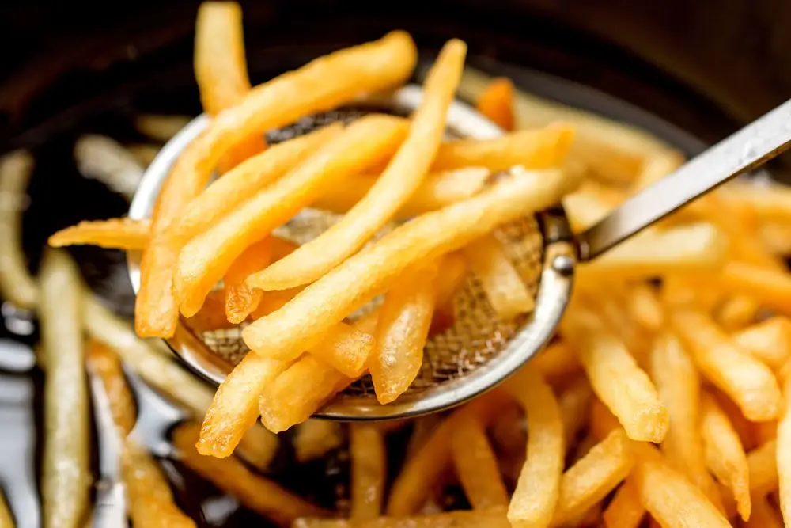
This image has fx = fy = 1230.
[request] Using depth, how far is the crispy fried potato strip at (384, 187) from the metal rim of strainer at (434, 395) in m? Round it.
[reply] 0.05 meters
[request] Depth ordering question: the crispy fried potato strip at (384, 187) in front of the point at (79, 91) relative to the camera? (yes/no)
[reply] Yes
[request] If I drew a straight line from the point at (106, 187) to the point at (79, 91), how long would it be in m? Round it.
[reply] 0.05 meters
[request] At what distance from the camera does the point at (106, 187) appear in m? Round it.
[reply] 0.37 meters
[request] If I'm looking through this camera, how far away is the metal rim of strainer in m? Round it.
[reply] 0.29 meters
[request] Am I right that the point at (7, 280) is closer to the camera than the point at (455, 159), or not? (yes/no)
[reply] No
